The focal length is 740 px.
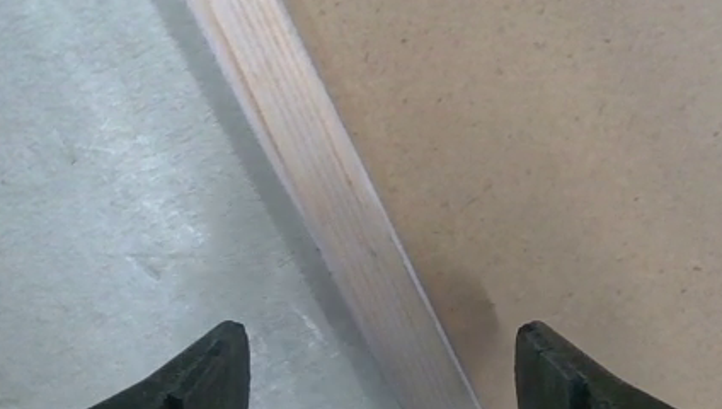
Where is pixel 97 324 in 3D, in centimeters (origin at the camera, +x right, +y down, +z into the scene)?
(-6.0, 2.7, 16.9)

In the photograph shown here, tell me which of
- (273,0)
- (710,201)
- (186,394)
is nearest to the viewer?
(186,394)

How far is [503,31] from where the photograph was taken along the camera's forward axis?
0.477 ft

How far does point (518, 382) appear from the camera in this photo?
0.142 meters

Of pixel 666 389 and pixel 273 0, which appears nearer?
pixel 273 0

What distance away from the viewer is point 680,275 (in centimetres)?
16.2

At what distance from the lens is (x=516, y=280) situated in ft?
0.524

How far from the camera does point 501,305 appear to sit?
0.161 metres

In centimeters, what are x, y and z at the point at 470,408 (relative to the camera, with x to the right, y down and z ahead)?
(2.5, 4.7, 16.7)

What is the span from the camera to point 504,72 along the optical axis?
0.147 metres

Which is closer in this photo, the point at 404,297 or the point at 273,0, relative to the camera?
the point at 273,0

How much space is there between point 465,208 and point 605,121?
0.110 feet

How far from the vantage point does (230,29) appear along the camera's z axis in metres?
0.135

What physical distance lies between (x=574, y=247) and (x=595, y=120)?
1.09 inches

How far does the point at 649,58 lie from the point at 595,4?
1.6 centimetres

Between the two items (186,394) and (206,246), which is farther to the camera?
(206,246)

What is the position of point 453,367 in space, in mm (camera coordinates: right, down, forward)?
(21, 37, 163)

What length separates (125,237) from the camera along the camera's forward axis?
0.536ft

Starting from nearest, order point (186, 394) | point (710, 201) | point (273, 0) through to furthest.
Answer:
point (186, 394), point (273, 0), point (710, 201)

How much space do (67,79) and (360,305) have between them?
7.6 cm

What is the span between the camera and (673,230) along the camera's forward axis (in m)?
0.159

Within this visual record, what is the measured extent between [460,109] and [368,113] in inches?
0.72
